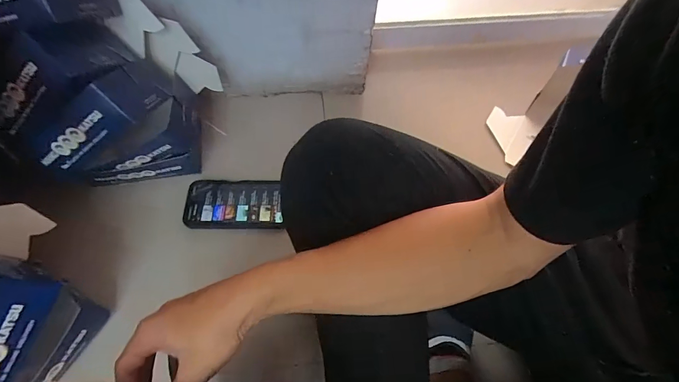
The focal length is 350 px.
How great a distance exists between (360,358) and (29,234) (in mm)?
455

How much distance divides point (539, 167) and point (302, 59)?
475mm

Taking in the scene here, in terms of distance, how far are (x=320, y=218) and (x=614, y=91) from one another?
265 mm

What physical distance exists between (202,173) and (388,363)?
425 mm

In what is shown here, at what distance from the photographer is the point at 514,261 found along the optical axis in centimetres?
28.9

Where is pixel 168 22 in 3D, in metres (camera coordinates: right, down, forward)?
(-0.237, -0.234, 0.478)

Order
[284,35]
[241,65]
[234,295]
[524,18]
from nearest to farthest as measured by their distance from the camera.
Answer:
[234,295]
[284,35]
[241,65]
[524,18]

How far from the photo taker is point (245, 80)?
0.655 m

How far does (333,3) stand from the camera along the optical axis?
0.492 m

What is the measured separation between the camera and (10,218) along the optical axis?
0.436m

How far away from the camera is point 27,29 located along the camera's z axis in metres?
0.371

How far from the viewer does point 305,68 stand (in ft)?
2.096

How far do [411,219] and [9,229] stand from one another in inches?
19.74

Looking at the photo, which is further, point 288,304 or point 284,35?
point 284,35

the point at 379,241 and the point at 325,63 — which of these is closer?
the point at 379,241

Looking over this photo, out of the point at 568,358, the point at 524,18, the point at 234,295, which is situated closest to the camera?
the point at 234,295

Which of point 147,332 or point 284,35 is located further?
point 284,35

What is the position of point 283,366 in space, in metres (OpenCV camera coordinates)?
(-0.073, 0.227, 0.448)

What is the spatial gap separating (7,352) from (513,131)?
0.765 m

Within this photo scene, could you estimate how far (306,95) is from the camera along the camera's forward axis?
0.701 meters

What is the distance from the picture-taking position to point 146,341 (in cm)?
27.2

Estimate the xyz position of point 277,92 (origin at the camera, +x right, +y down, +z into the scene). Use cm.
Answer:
(-12.4, -19.4, 68.7)

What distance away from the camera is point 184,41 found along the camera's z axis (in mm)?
508
